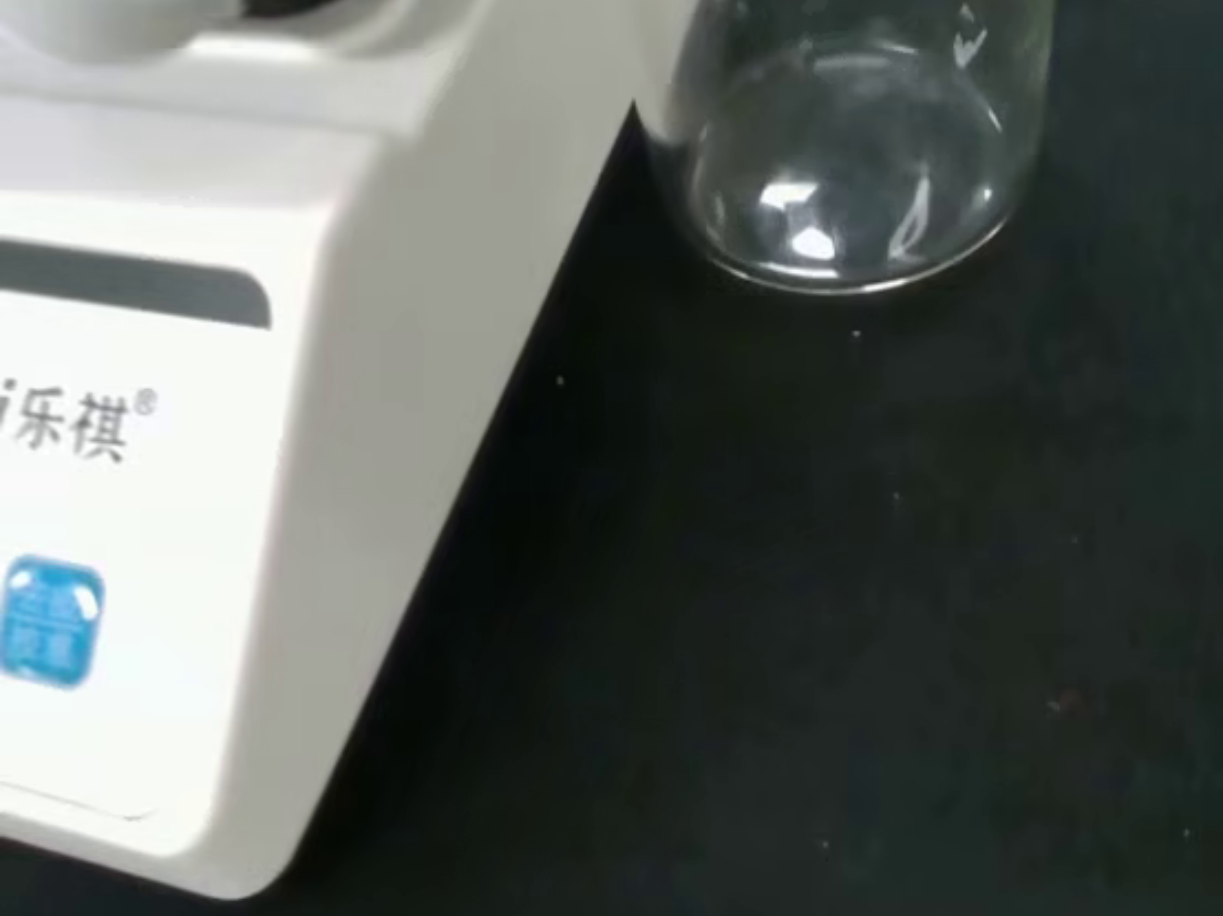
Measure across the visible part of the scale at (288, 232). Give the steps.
Physical size ~ 9.5 cm
Edge pixels: (315, 14), (315, 808)
Size in pixels = 808 - 14 = 794 px
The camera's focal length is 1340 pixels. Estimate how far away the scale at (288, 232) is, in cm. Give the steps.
Distance from the camera = focal length * physical size / size in pixels = 1340 * 9.5 / 794 = 16.0 cm
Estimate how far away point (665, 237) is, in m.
0.230
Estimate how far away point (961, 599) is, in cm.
18.7
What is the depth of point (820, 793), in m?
0.175
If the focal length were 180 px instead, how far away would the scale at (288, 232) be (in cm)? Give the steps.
Distance from the camera = focal length * physical size / size in pixels = 180 * 9.5 / 794 = 2.2 cm
